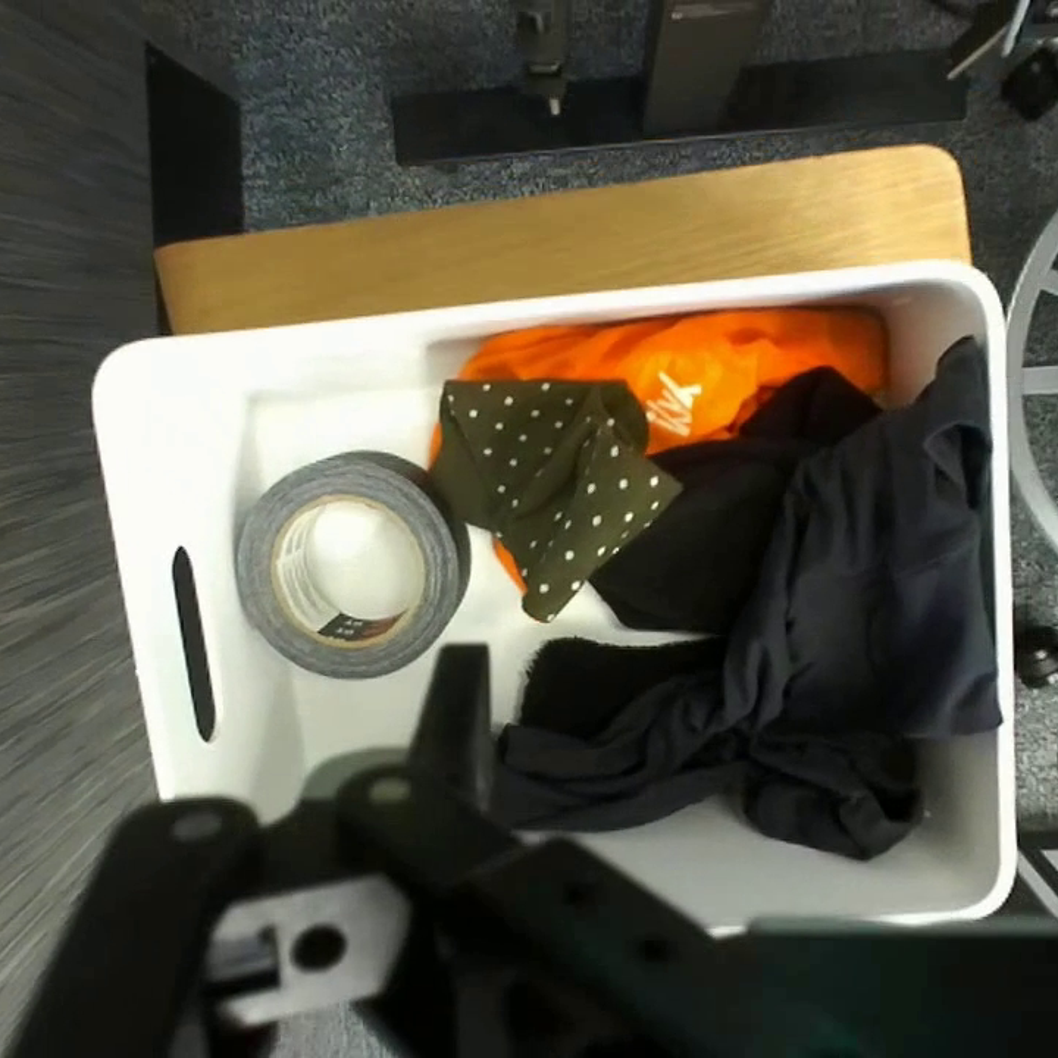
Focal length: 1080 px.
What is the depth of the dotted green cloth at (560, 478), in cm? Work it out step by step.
True size ≈ 11.4 cm
Endpoints: (487, 380), (616, 552)
Size in pixels = √((616 - 487)² + (552 - 380)²) = 215 px
Distance from the camera = focal length × true size / size in pixels = 1080 × 11.4 / 215 = 57.3 cm
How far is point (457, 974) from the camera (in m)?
0.10
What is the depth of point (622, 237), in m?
0.60
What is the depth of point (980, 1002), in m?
0.09
